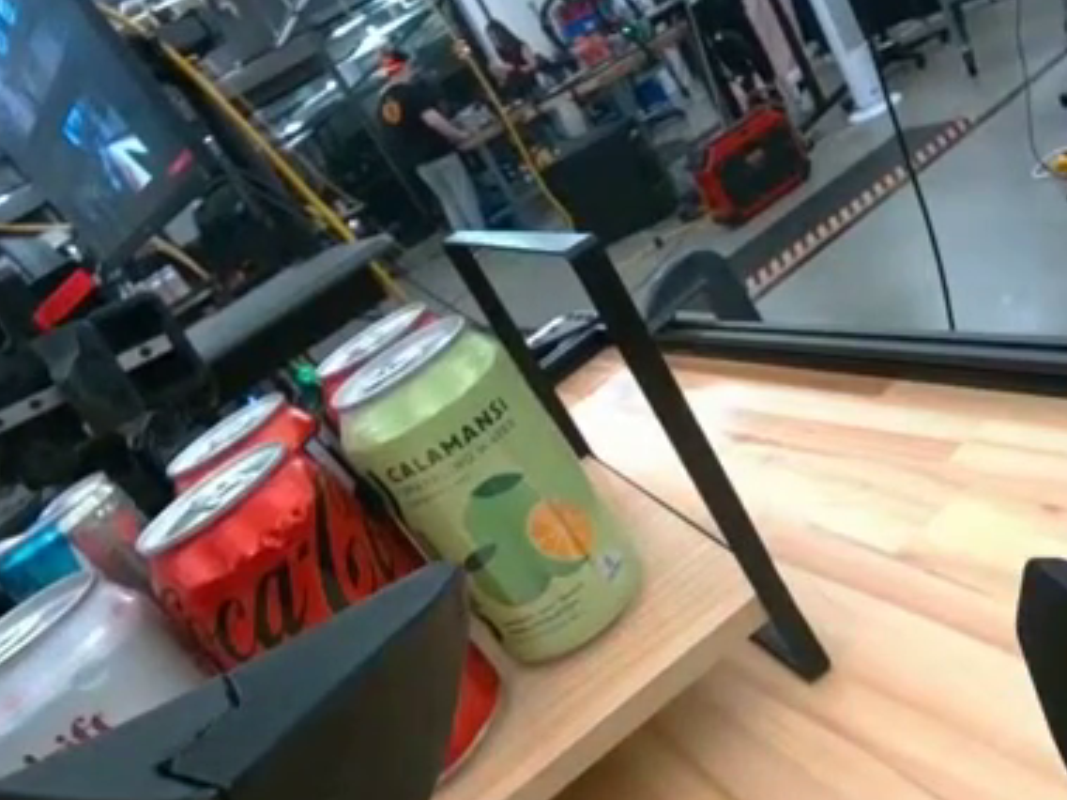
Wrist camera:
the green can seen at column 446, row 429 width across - 5.9 cm
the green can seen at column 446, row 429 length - 12.5 cm
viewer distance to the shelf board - 31.4 cm
